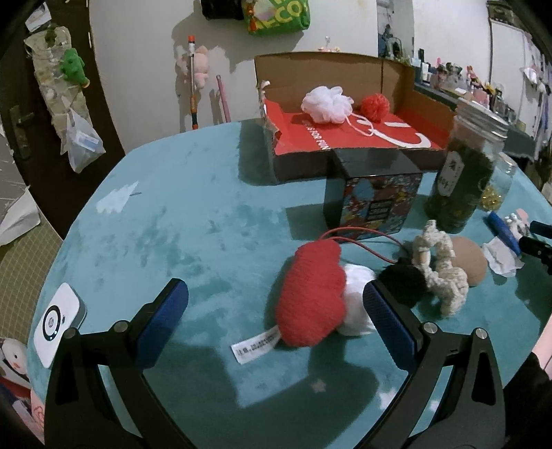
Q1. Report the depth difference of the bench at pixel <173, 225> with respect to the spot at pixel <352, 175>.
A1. It's 3 inches farther away.

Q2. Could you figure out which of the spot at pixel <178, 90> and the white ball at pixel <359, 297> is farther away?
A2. The spot at pixel <178, 90> is more distant.

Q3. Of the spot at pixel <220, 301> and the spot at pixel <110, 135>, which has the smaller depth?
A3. The spot at pixel <220, 301>, by the look of it.

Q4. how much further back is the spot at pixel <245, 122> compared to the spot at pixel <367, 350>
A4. I'd say 12 inches.

